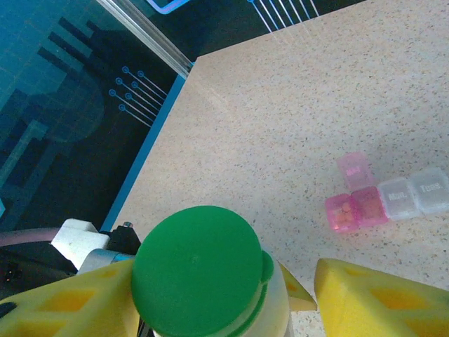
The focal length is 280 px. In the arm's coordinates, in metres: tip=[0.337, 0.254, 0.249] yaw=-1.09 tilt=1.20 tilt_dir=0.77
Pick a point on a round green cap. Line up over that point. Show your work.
Round green cap: pixel (197, 269)
Where the gripper would land: (229, 273)
Offset right in the image ≈ 0.004 m
Offset up in the image ≈ -0.005 m
Image right, in the arm's axes = (cos(yaw), sin(yaw)) = (cos(-1.09), sin(-1.09)) = (0.462, -0.887)
Image up, in the arm's axes = (-sin(yaw), cos(yaw)) = (0.887, 0.462)
Move = offset right × image right + offset up × image up = 0.004 × (0.462, -0.887) + (-0.005) × (0.887, 0.462) = (-0.003, -0.006) m
Goal = tip + move = (0.337, 0.254) + (-0.003, -0.006) = (0.334, 0.248) m
Distance to move = √((-0.003)² + (-0.006)²) = 0.007 m
Already lined up (within 0.02 m)? 0.007 < 0.02, so yes
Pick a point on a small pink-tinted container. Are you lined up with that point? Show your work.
Small pink-tinted container: pixel (342, 210)
Where the gripper would land: (229, 273)
Offset right in the image ≈ -0.006 m (measured parallel to the ground, though from here the point appears right of the landing spot)
Offset up in the image ≈ 0.117 m
Image right, in the arm's axes = (cos(yaw), sin(yaw)) = (cos(-1.09), sin(-1.09)) = (0.462, -0.887)
Image up, in the arm's axes = (-sin(yaw), cos(yaw)) = (0.887, 0.462)
Move = offset right × image right + offset up × image up = -0.006 × (0.462, -0.887) + 0.117 × (0.887, 0.462) = (0.101, 0.059) m
Goal = tip + move = (0.337, 0.254) + (0.101, 0.059) = (0.438, 0.313) m
Distance to move = √(0.101² + 0.059²) = 0.117 m
Lined up (within 0.02 m)? 0.117 ≥ 0.02, so no
